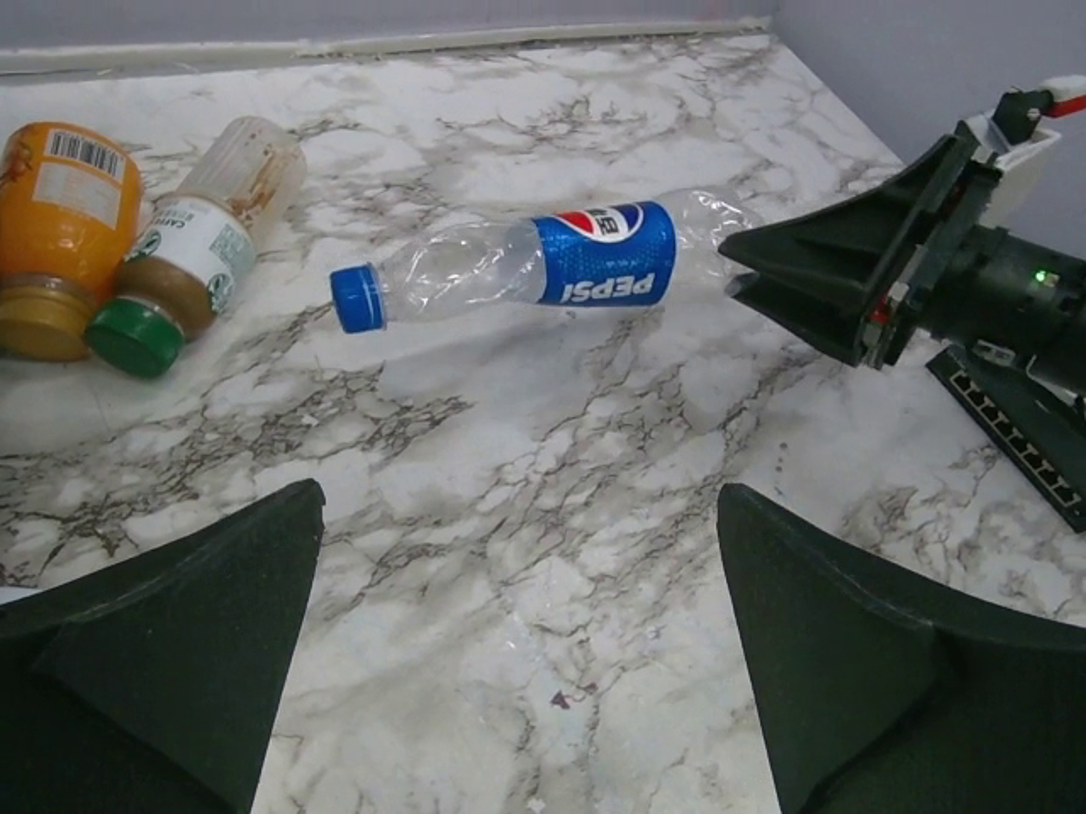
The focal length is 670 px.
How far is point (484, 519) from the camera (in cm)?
36.0
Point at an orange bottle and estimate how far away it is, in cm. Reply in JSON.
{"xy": [70, 185], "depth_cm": 33.1}
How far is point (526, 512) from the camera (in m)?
0.37
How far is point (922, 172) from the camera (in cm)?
32.4
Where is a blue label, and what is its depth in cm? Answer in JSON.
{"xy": [608, 255], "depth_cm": 34.2}
